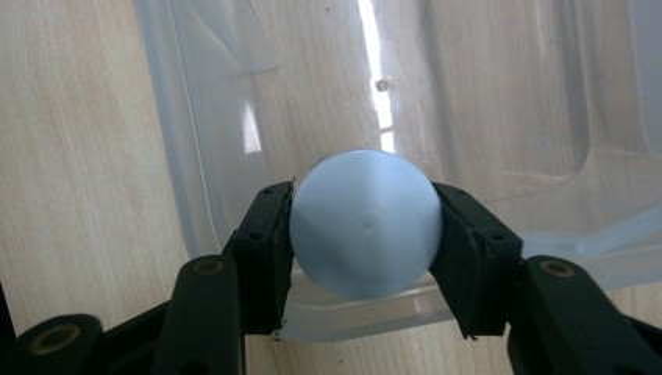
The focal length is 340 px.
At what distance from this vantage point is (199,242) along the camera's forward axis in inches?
7.33

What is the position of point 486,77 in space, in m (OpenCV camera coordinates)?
(0.084, -0.059, 0.181)

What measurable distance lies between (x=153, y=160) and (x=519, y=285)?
0.179 m

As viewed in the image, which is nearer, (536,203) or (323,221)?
(323,221)

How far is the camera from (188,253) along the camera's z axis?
0.187 m

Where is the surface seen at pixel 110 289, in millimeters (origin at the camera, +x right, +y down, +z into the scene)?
(-123, 57, 188)

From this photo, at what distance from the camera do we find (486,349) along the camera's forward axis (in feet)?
0.632

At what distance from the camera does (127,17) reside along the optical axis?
0.580 feet

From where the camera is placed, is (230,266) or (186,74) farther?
(186,74)

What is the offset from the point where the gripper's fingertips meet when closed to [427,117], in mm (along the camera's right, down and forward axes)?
(43, -44, 70)

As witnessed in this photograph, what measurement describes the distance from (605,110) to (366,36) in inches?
5.37

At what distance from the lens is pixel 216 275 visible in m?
0.066

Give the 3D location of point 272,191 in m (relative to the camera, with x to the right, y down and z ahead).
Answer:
(-0.017, 0.001, 0.098)

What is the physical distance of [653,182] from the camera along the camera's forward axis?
18.7 centimetres

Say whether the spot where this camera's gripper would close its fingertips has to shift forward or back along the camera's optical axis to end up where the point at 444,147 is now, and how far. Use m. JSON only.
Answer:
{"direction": "forward", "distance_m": 0.071}

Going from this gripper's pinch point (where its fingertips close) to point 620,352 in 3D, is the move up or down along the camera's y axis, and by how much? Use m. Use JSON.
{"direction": "down", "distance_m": 0.017}

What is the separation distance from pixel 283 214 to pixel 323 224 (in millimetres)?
11

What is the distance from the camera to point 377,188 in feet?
0.275

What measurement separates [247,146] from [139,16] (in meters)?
0.088

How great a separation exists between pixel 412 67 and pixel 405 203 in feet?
0.394

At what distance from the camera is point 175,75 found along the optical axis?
0.588ft

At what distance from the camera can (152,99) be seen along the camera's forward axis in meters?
0.180

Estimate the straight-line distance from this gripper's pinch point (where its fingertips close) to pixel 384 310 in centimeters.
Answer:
10.0
